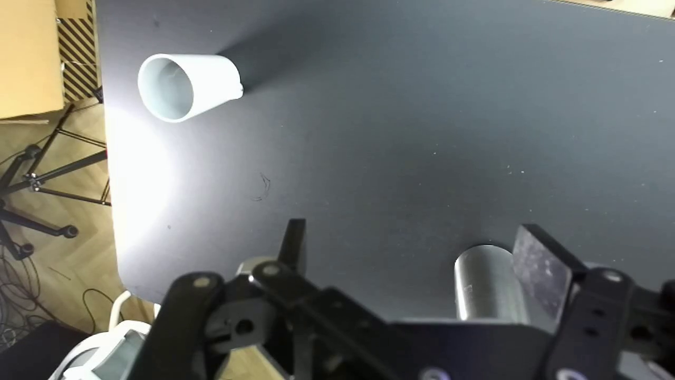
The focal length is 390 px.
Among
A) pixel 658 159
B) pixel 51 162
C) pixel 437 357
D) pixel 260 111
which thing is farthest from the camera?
pixel 51 162

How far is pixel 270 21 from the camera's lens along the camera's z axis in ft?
1.822

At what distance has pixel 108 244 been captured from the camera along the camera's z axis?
6.880ft

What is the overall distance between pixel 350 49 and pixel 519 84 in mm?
227

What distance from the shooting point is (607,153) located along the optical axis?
1.642ft

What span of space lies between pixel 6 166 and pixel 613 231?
2.688 meters

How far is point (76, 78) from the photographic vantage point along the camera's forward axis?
1660mm

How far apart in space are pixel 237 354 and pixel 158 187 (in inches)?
58.55

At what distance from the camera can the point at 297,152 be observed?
619 millimetres

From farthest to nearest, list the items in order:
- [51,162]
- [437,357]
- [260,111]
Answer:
[51,162]
[260,111]
[437,357]

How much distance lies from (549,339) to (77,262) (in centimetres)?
266.0

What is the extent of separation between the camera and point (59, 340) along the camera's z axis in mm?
2364

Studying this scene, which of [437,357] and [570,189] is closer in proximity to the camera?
[437,357]

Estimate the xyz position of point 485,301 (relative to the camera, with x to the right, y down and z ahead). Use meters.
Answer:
(0.180, 0.135, 0.477)

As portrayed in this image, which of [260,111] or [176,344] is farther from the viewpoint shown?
[260,111]

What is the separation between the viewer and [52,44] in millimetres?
1238

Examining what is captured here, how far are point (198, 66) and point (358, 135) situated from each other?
0.240m

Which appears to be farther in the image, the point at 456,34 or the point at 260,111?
the point at 260,111

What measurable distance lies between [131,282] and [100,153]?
1.283 metres

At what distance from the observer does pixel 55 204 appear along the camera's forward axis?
2.092m

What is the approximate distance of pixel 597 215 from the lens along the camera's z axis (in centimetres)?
53.2

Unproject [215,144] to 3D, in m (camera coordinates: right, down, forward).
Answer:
(-0.209, -0.080, 0.655)

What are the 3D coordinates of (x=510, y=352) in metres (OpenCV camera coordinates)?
(0.038, 0.036, 0.086)
